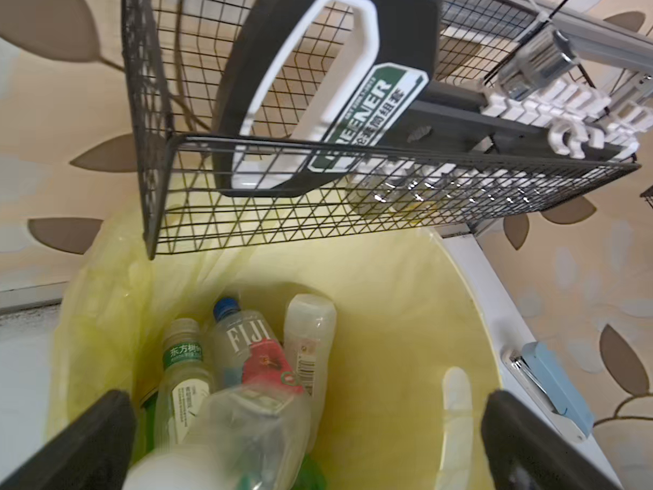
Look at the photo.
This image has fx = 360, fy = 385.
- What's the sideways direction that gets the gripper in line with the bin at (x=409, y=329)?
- Right
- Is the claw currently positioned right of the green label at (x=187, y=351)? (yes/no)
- Yes
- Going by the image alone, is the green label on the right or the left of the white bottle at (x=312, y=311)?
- Left
